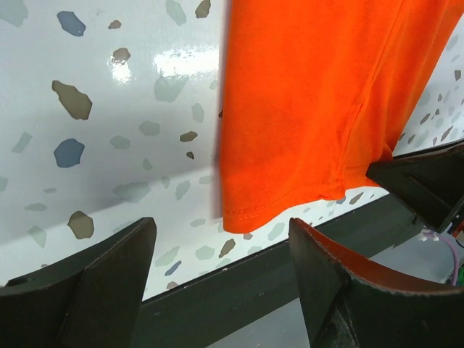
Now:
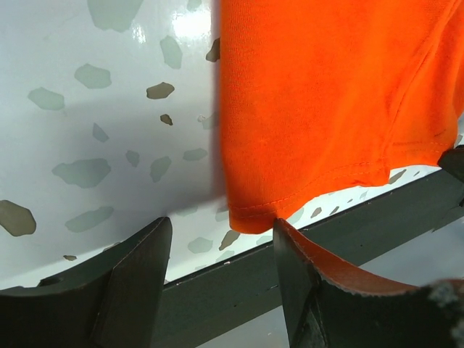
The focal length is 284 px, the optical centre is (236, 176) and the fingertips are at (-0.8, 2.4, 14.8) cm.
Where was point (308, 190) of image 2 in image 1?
[283, 200]
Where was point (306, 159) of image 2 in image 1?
[281, 175]
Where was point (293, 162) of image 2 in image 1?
[272, 178]
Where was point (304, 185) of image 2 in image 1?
[280, 196]
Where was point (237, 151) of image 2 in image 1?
[232, 168]
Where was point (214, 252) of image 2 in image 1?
[215, 259]
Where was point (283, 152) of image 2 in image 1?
[265, 170]
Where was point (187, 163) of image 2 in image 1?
[201, 186]
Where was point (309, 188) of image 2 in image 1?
[285, 199]
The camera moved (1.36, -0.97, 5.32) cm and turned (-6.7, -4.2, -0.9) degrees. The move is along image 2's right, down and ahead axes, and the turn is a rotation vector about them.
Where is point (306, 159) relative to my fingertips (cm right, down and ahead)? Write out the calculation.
Match in image 1: (281, 175)
Lens distortion: too large to triangulate
Depth by eye ≈ 15.2 cm
Right of the camera = (x − centre x) × depth ÷ focal length = (306 − 236) × 15.2 ÷ 284 = 3.7 cm
Down from the camera = (y − centre y) × depth ÷ focal length = (159 − 176) × 15.2 ÷ 284 = -0.9 cm
From the fingertips = (right, down, depth) − fingertips = (3.7, -0.9, 15.2) − (-0.8, 2.4, 14.8) = (4.5, -3.3, 0.4) cm
Would closing now pinch that exact spot? no
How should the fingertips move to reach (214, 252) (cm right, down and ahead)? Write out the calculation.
Match in image 1: (215, 259)
Lens distortion: small
Without the rotation = (215, 259) rotated by (6.7, 4.2, 0.9) degrees = (235, 224)
Disparity in y = 224 − 252 = -28 px
Pixels from centre = 224 − 176 = 48 px
Depth = (focal length × move down − pixels from centre × move ahead) ÷ disparity = (284 × (-0.97) − 48 × 5.32) ÷ (-28) = (-275.48 − 255.36) ÷ (-28) = -530.84 ÷ (-28) = 19.0 cm
Right of the camera = (x − centre x) × depth ÷ focal length = (214 − 236) × 19.0 ÷ 284 = -1.5 cm
Down from the camera = (y − centre y) × depth ÷ focal length = (252 − 176) × 19.0 ÷ 284 = 5.1 cm
From the fingertips = (right, down, depth) − fingertips = (-1.5, 5.1, 19.0) − (-0.8, 2.4, 14.8) = (-0.7, 2.7, 4.2) cm
Would closing now pinch that exact spot? no
